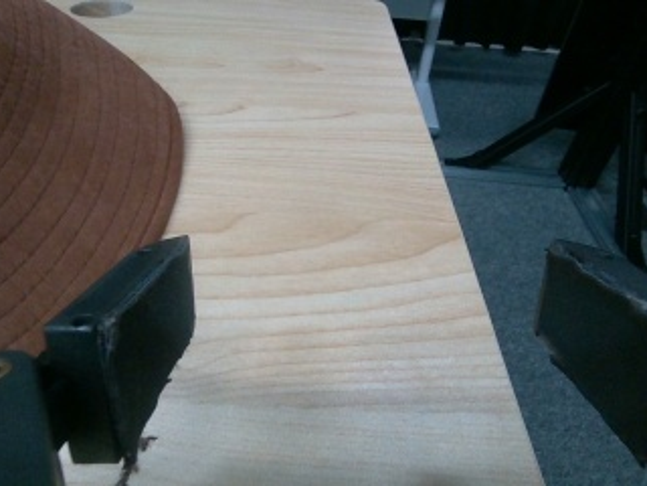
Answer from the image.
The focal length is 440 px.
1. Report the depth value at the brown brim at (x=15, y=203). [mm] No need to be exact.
Estimated at 150 millimeters.
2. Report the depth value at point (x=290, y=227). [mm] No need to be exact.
Estimated at 185 millimeters.
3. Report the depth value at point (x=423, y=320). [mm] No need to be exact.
Estimated at 154 millimeters.
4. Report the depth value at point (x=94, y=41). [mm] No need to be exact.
Estimated at 225 millimeters.
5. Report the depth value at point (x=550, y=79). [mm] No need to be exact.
Estimated at 1195 millimeters.
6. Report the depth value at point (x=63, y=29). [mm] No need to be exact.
Estimated at 209 millimeters.
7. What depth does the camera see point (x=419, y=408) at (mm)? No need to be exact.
That's 130 millimeters.
